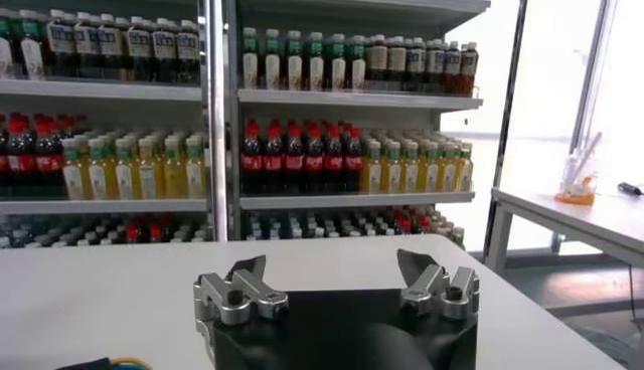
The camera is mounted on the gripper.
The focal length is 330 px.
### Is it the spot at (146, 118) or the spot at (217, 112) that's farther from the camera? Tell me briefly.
The spot at (146, 118) is the farther one.

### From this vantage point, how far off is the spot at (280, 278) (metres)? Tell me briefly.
0.49 m from the camera.

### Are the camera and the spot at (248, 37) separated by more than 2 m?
no

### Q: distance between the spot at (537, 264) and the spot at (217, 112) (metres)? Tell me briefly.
It's about 2.27 m.

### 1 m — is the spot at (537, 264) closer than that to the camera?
no

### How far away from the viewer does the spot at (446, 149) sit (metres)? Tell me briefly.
Looks like 1.25 m.

